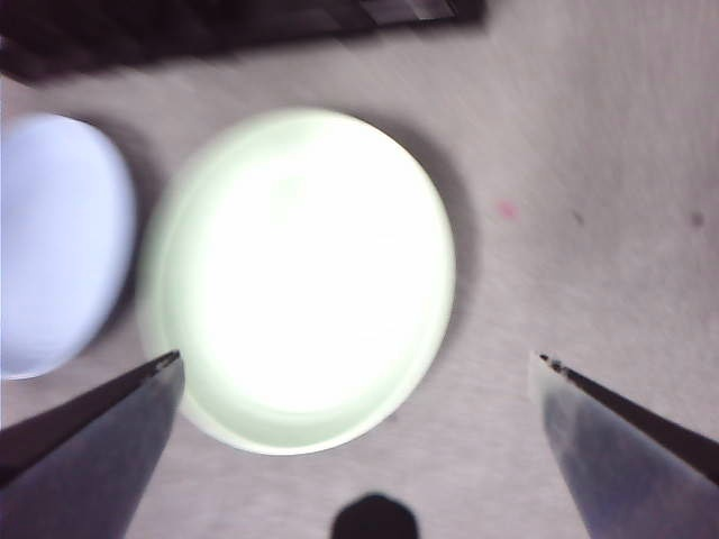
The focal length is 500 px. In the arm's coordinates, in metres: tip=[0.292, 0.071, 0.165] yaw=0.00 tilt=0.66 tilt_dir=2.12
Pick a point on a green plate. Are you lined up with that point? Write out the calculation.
Green plate: pixel (298, 257)
Where the gripper would land, going straight down: (471, 363)
Error right in the picture ~ -0.108 m
Error up in the picture ~ 0.065 m
Picture right, in the arm's axes = (cos(yaw), sin(yaw)) = (cos(0.00), sin(0.00)) = (1.000, 0.000)
Picture up, in the arm's axes = (-sin(yaw), cos(yaw)) = (0.000, 1.000)
Move = error right * picture right + error up * picture up = -0.108 * (1.000, 0.000) + 0.065 * (0.000, 1.000) = (-0.108, 0.065) m
Goal = tip + move = (0.292, 0.071) + (-0.108, 0.065) = (0.184, 0.136) m
Length of the move = sqrt((-0.108)**2 + 0.065**2) = 0.126 m
Lined up (within 0.02 m)? 0.126 >= 0.02, so no
